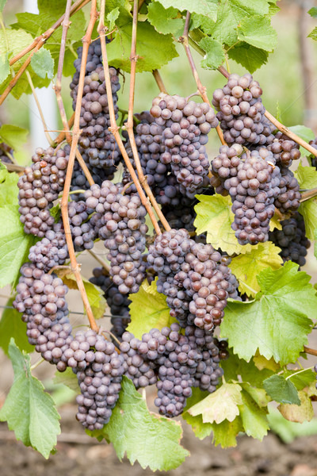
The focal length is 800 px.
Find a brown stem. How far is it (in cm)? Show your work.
Pixel: (195, 71)
Opposite edges: (187, 12), (222, 143)
Span in the image = √((222 − 187)² + (143 − 12)²) = 136 px
Actual span ≈ 13.5 cm
Distance from the camera = focal length × actual span / span in the image = 800 × 13.5 / 136 = 79.4 cm
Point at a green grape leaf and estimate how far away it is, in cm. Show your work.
Pixel: (273, 316)
Opposite edges: (239, 356), (307, 274)
Span in the image = √((307 − 239)² + (356 − 274)²) = 107 px
Actual span ≈ 10.7 cm
Distance from the camera = focal length × actual span / span in the image = 800 × 10.7 / 107 = 80.0 cm
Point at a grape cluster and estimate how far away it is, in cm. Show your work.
Pixel: (96, 111)
Opposite edges: (91, 44), (107, 176)
Span in the image = √((107 − 91)² + (176 − 44)²) = 133 px
Actual span ≈ 13.5 cm
Distance from the camera = focal length × actual span / span in the image = 800 × 13.5 / 133 = 81.2 cm
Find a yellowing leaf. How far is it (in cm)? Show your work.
Pixel: (254, 266)
Opposite edges: (238, 288), (274, 244)
Span in the image = √((274 − 238)² + (288 − 244)²) = 57 px
Actual span ≈ 5.9 cm
Distance from the camera = focal length × actual span / span in the image = 800 × 5.9 / 57 = 82.8 cm
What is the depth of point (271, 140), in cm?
77.4
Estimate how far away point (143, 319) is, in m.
0.837
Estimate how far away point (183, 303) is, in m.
0.764
